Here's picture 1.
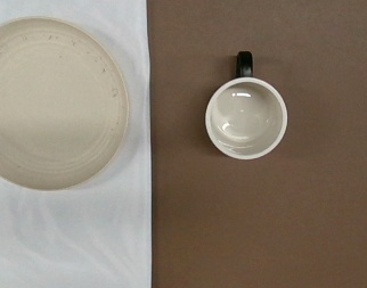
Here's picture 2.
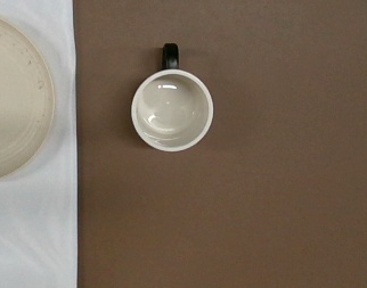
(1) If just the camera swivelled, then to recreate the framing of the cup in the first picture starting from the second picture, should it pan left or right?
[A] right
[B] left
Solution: B
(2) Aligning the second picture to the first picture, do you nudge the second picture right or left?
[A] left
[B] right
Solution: B
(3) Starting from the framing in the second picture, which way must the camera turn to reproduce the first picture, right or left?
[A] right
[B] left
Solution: B
